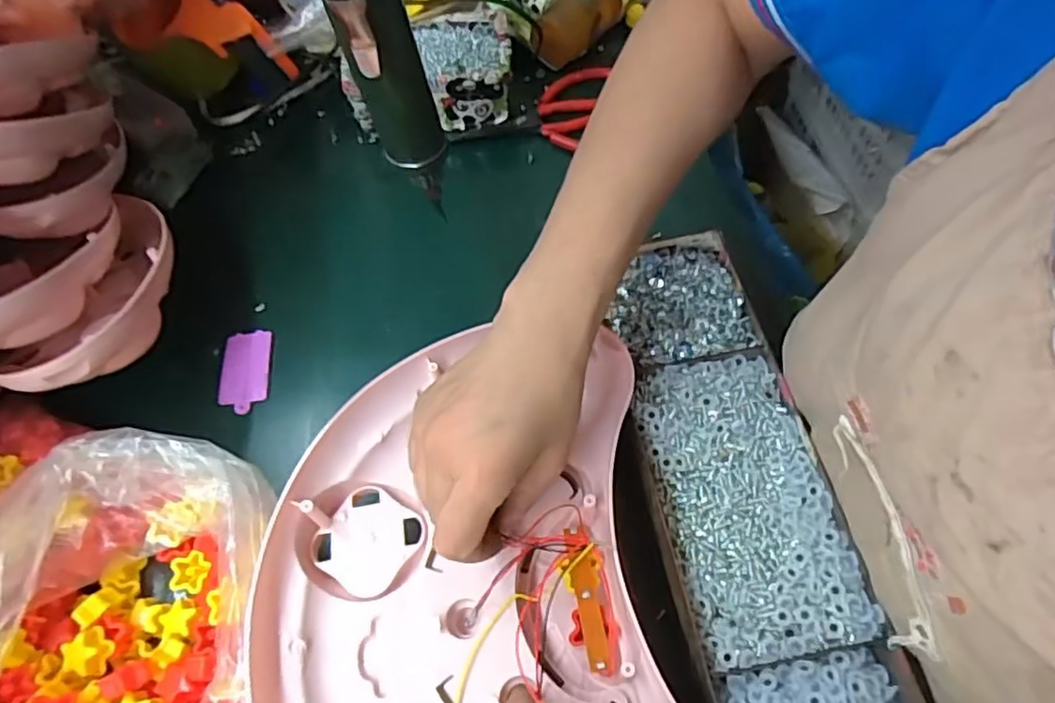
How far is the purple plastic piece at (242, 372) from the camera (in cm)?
47.9
